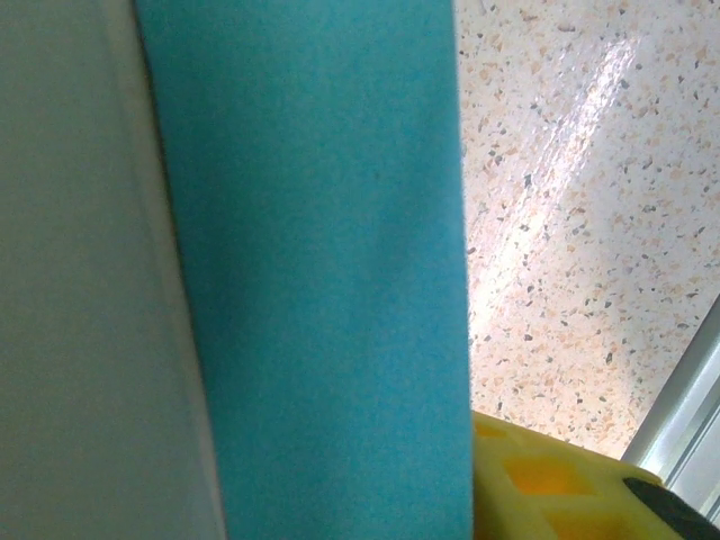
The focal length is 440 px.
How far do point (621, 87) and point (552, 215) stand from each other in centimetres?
5.2

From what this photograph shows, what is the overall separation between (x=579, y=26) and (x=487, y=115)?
4.4 centimetres

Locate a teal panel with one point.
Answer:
(327,271)

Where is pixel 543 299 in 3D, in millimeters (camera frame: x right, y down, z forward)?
(76, 13, 180)

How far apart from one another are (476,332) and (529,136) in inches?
3.14

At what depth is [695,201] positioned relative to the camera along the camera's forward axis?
0.172 meters

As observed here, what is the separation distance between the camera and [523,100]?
0.160 meters

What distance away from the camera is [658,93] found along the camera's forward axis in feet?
0.528

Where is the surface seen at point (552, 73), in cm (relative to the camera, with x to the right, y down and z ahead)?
(7.0, -7.1, 15.8)

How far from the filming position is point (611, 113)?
162 mm

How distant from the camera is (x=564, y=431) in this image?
0.196 m

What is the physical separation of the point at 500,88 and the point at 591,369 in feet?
0.405

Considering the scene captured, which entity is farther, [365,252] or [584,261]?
[584,261]

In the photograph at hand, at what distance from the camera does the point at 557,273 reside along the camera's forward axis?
177 mm

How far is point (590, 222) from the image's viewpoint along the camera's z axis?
17.2 cm

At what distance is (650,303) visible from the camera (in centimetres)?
18.2

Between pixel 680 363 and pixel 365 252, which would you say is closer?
pixel 365 252

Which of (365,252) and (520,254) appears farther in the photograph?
(520,254)
